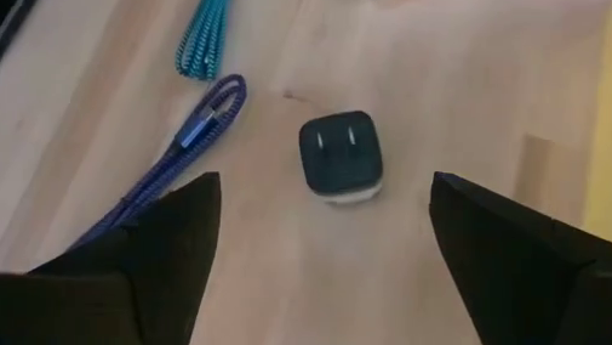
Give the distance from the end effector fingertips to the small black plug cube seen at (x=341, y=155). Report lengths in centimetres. 5.1 cm
